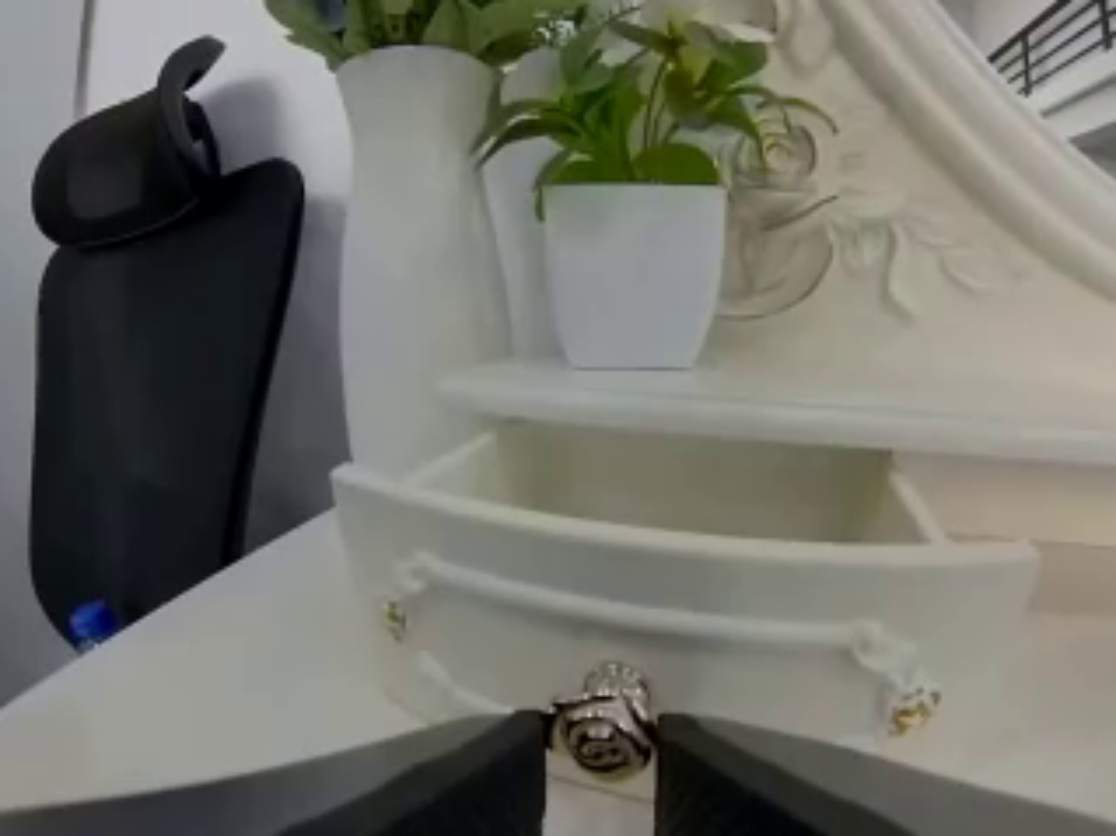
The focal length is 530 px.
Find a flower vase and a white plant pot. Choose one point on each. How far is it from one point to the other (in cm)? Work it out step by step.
Flower vase: pixel (418, 292), depth: about 22.4 cm
White plant pot: pixel (634, 257), depth: about 17.9 cm
Offset in the image plane: about 9.5 cm
Depth offset = 22.4 - 17.9 = 4.5 cm
Total distance = sqrt(offset in the image plane^2 + depth offset^2) = sqrt(9.5^2 + 4.5^2) = 10.5 cm
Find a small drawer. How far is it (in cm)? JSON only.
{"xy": [785, 585], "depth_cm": 10.5}
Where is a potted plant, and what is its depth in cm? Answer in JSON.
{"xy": [659, 106], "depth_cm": 16.5}
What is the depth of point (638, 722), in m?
0.105
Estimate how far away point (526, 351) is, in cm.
25.3
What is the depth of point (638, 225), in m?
0.174
